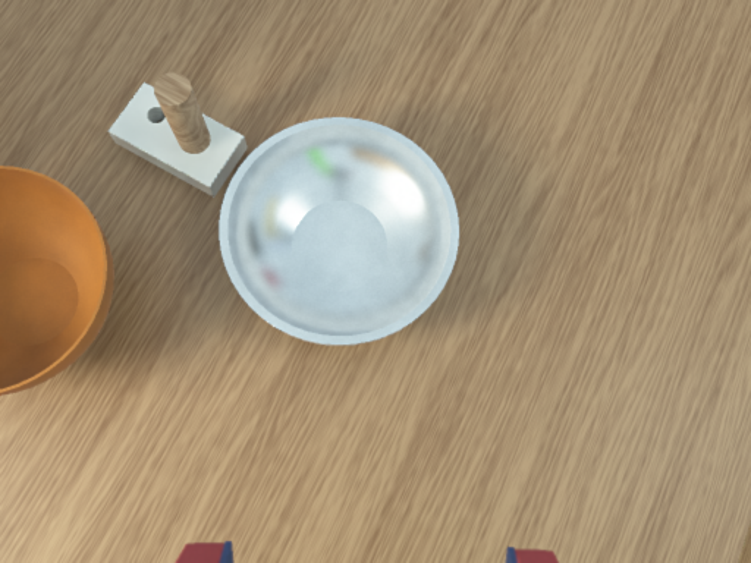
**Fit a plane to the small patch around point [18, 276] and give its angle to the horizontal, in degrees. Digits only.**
0

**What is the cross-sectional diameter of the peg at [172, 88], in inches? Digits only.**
0.7

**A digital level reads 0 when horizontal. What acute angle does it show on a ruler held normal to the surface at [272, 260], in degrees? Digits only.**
60

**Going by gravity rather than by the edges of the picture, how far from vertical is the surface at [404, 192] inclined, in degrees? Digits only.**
53

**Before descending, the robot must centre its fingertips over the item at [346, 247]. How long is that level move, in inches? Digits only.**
5.0

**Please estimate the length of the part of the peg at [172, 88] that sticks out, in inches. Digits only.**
2.0

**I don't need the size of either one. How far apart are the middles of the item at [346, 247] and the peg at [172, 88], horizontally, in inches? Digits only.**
3.7

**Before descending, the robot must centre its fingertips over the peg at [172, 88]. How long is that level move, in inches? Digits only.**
7.8

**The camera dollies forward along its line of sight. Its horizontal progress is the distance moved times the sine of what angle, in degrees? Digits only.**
15

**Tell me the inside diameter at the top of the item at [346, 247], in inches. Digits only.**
4.3

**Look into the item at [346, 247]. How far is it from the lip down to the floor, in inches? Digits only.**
1.2

